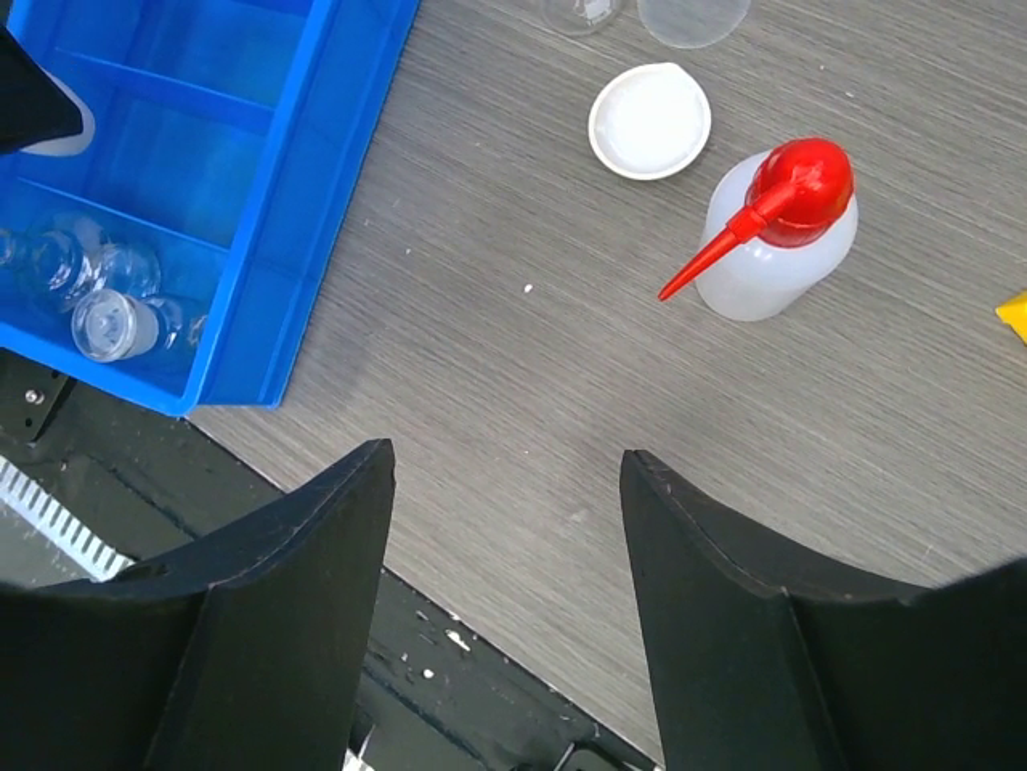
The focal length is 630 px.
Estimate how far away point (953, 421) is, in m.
0.324
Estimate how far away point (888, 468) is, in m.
0.329
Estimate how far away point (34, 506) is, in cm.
44.2
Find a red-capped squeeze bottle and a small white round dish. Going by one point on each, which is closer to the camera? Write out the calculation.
Red-capped squeeze bottle: pixel (782, 216), depth ≈ 21.6 cm
Small white round dish: pixel (650, 119), depth ≈ 35.0 cm
Compare the depths: 21.6 < 35.0
Closer to the camera: red-capped squeeze bottle
